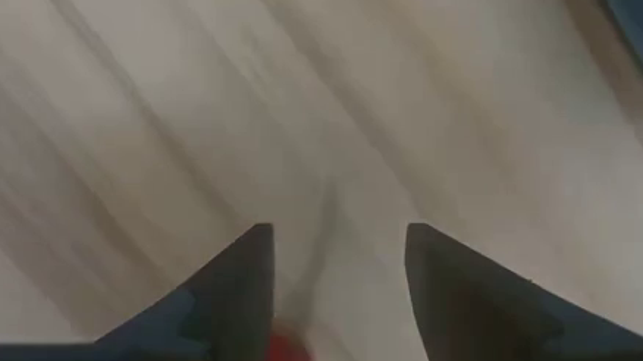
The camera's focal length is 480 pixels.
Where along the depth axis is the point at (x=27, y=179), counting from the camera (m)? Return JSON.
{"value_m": 0.112}

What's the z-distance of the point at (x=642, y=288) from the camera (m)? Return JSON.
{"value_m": 0.135}

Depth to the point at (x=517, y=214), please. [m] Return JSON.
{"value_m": 0.126}

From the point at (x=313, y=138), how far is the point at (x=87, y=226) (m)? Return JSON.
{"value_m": 0.060}

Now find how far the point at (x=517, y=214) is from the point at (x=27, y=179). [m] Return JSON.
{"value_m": 0.123}

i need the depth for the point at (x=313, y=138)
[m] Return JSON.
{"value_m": 0.116}

